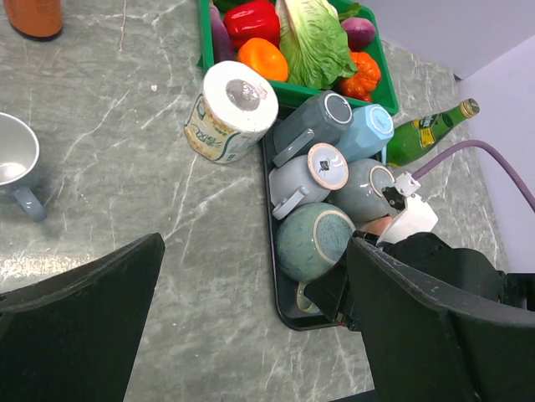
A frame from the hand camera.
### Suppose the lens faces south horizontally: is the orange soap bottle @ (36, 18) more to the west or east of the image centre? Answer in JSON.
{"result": "east"}

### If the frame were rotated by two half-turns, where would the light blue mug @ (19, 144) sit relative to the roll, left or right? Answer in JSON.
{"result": "left"}

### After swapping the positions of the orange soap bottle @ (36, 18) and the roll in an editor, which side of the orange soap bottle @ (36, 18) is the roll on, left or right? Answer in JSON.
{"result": "left"}

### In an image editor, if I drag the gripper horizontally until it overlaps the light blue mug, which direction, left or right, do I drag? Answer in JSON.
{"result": "left"}

